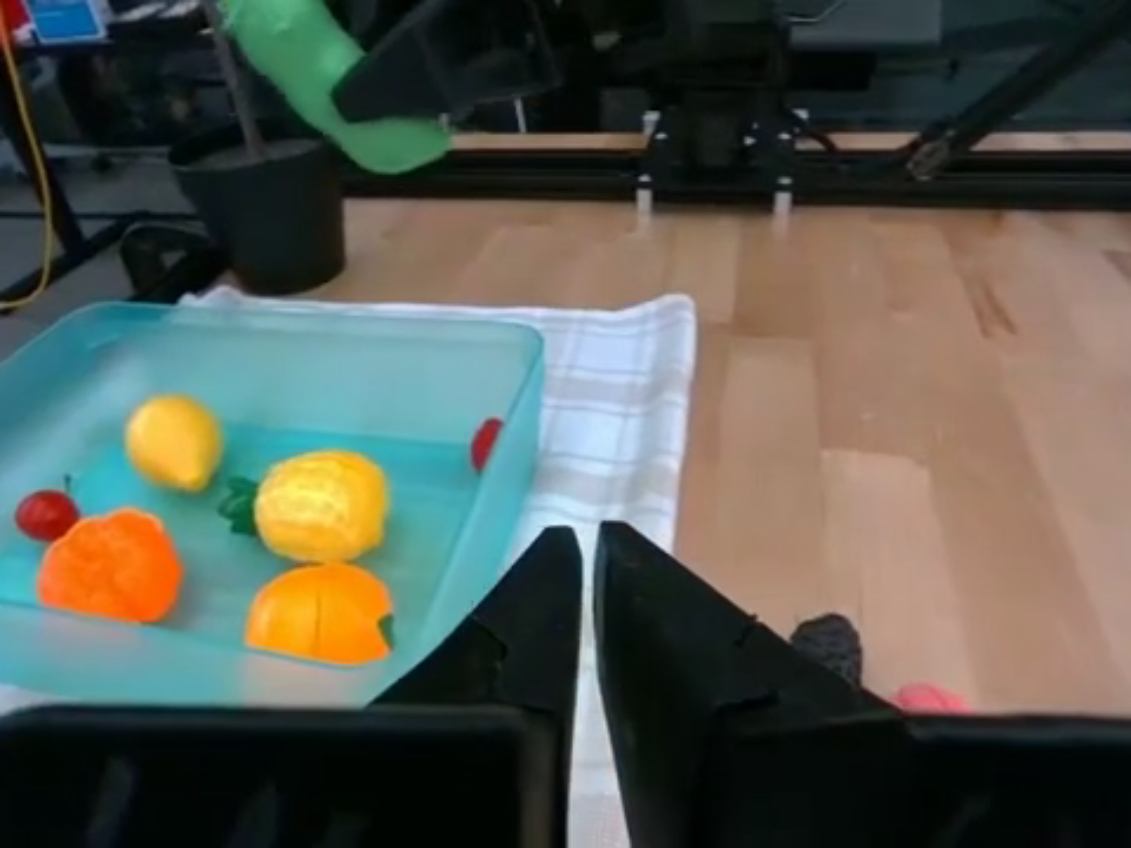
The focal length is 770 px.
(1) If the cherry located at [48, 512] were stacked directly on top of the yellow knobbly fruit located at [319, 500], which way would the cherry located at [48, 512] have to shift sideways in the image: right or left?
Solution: right
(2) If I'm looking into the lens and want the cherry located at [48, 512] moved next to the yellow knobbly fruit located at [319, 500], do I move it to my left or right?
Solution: left
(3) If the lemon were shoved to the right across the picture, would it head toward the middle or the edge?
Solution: the middle
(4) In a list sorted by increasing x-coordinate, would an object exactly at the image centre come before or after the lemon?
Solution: after
